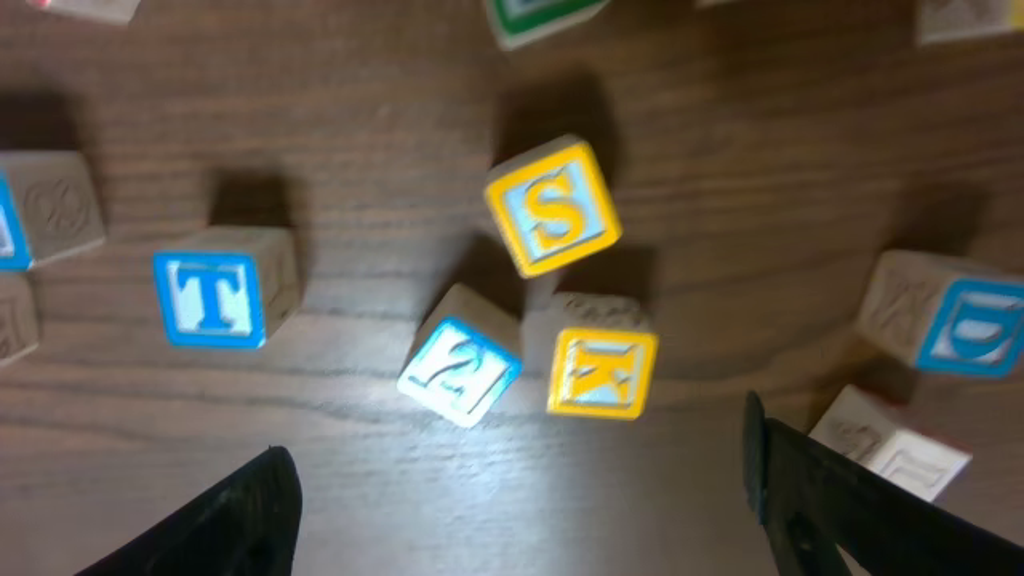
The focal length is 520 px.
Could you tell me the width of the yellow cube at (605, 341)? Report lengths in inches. 1.2 in
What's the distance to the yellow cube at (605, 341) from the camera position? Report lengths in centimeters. 15.9 cm
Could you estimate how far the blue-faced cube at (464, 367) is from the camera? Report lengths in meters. 0.161 m
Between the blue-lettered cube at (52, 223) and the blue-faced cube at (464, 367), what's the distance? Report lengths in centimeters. 13.2 cm
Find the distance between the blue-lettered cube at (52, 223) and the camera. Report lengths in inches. 6.1 in
